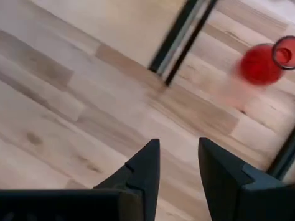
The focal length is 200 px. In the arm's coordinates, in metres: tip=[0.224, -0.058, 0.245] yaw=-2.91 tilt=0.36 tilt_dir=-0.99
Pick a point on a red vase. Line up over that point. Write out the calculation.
Red vase: pixel (266, 62)
Spot straight below the gripper: (184, 119)
Gap right in the image ≈ 0.117 m
Gap up in the image ≈ 0.085 m
Image right, in the arm's axes = (cos(yaw), sin(yaw)) = (cos(-2.91), sin(-2.91)) = (-0.973, -0.230)
Image up, in the arm's axes = (-sin(yaw), cos(yaw)) = (0.230, -0.973)
Move = gap right × image right + gap up × image up = 0.117 × (-0.973, -0.230) + 0.085 × (0.230, -0.973) = (-0.094, -0.110) m
New position = tip + move = (0.224, -0.058) + (-0.094, -0.110) = (0.130, -0.168) m
Length of the move = √((-0.094)² + (-0.110)²) = 0.145 m
Lined up to begin with (within 0.02 m)? 0.145 ≥ 0.02, so no
